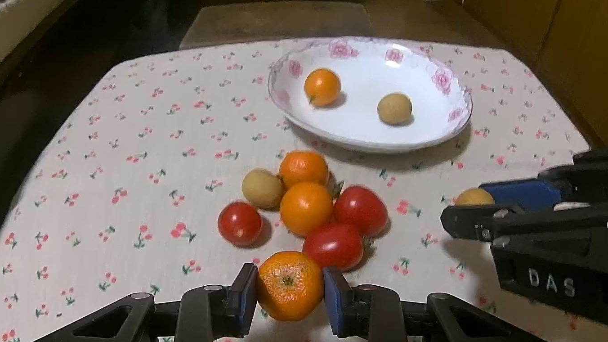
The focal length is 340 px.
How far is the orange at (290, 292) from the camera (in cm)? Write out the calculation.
Physical span ≈ 3.2 cm
Edges: (290, 251), (290, 321)
Apparent span = 321 - 251 = 70 px
Depth = focal length × physical span / apparent span = 340 × 3.2 / 70 = 15.5 cm
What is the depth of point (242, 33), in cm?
42.9
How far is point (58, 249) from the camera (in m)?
0.21
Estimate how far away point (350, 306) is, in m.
0.11
